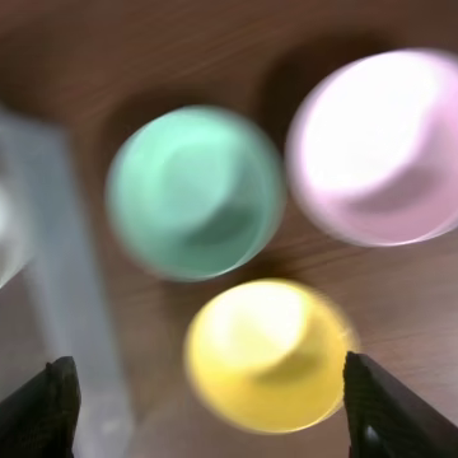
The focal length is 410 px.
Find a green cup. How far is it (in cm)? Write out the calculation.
Position in the image: (195, 186)
Edge pixels: (163, 116), (229, 270)
Size in the image = √((229 − 163)² + (270 − 116)²) = 168 px
Actual size ≈ 12.9 cm
Distance from the camera = focal length × actual size ÷ size in the image = 410 × 12.9 ÷ 168 = 31.5 cm
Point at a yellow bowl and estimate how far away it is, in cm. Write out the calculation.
Position in the image: (271, 339)
Edge pixels: (246, 429), (290, 282)
Size in the image = √((290 − 246)² + (429 − 282)²) = 153 px
Actual size ≈ 11.8 cm
Distance from the camera = focal length × actual size ÷ size in the image = 410 × 11.8 ÷ 153 = 31.6 cm
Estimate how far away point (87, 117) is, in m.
0.354
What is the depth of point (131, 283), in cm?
37.0
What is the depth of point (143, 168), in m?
0.329
